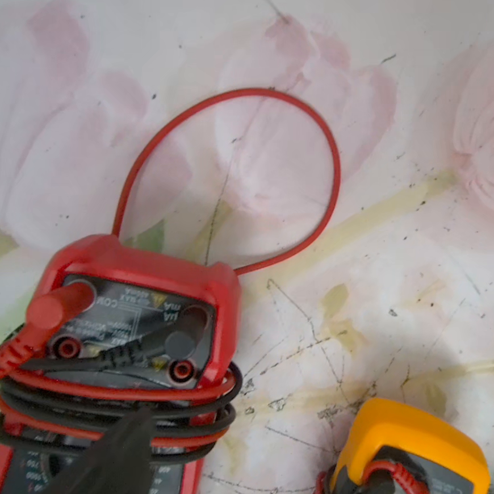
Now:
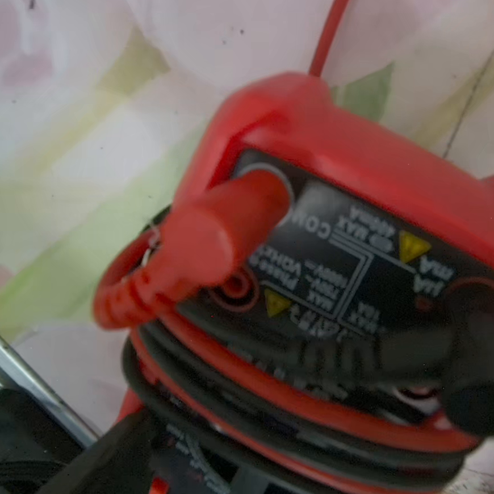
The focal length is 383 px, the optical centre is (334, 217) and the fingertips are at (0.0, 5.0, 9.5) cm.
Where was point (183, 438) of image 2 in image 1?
[36, 464]
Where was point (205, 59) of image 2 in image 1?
[43, 236]
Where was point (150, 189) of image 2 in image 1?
[5, 324]
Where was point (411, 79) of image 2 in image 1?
[175, 226]
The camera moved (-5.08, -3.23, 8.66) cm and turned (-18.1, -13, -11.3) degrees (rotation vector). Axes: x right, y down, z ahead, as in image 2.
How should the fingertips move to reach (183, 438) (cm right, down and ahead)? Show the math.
In image 1: (36, 464)
Lens distortion: small
Corrected for the turn = (36, 464) rotated by (18.1, 13, 11.3) degrees = (157, 259)
Parallax in y = 259 - 438 = -179 px
Pixels from centre = 259 - 217 = 42 px
Depth = (focal length * move down - pixels from centre * move ahead) / parallax = (383 * (-3.23) - 42 * 8.66) / (-179) = (-1237.09 - 363.72) / (-179) = -1600.81 / (-179) = 8.9 cm
Right of the camera: about -3.5 cm
Down from the camera: about 4.8 cm
From the fingertips = (right, down, depth) - fingertips = (-3.5, 4.8, 8.9) - (0.0, 5.0, 9.5) = (-3.5, -0.2, -0.6) cm
Is that point where the fingertips would close? maybe
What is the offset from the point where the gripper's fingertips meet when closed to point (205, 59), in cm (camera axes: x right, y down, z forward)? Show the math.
In image 1: (43, 236)
Lens distortion: small
Corrected for the turn = (43, 236) rotated by (18.1, 13, 11.3) degrees = (163, 72)
Parallax in x = 163 - 205 = -42 px
Pixels from centre = 163 - 334 = -171 px
Depth = (focal length * move right - pixels from centre * move ahead) / parallax = (383 * (-5.08) - (-171) * 8.66) / (-42) = (-1945.64 - (-1480.86)) / (-42) = -464.78 / (-42) = 11.1 cm
Right of the camera: about -3.8 cm
Down from the camera: about -4.3 cm
From the fingertips = (right, down, depth) - fingertips = (-3.8, -4.3, 11.1) - (0.0, 5.0, 9.5) = (-3.8, -9.3, 1.6) cm
Is that point where the fingertips would close? no
